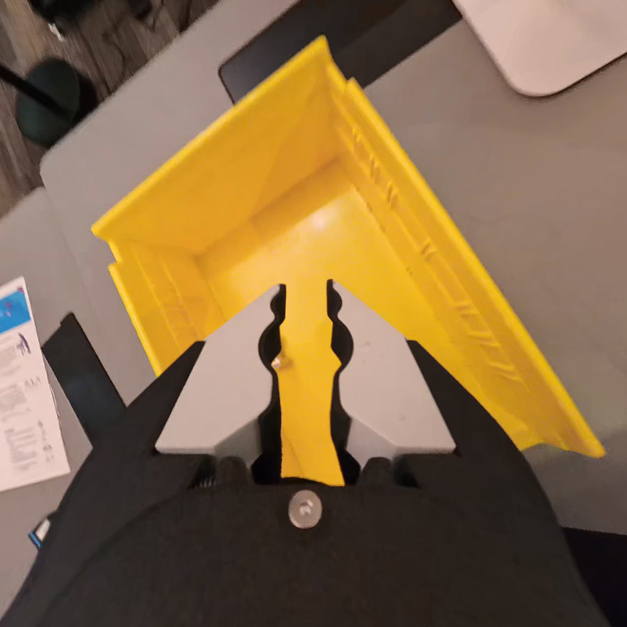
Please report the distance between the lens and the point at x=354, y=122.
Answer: Estimated at 19.0 centimeters.
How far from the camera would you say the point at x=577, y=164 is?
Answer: Estimated at 23.1 centimeters.
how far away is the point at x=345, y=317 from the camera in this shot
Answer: It's 10.5 centimeters away.
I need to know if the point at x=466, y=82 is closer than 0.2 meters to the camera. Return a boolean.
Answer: false
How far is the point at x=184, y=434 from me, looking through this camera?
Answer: That's 6.4 centimeters.
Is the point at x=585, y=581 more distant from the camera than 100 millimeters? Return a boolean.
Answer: true
